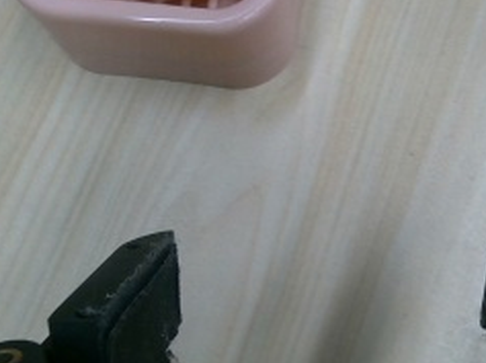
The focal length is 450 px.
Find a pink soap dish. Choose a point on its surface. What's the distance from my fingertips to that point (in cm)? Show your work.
Where the fingertips would meet: pixel (333, 257), depth ≈ 11.2 cm
Pink soap dish: pixel (210, 37), depth ≈ 12.7 cm
Ahead = object depth - fingertip depth = 12.7 - 11.2 = 1.5 cm
Right of the fingertips ≈ -3.4 cm
Down from the fingertips ≈ -6.2 cm
Straight-line distance = √(ahead² + right² + down²) = √(1.5² + (-3.4)² + (-6.2)²) = 7.2 cm
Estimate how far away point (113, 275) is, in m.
0.077
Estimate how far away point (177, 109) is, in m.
0.155
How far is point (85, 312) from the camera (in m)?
0.066
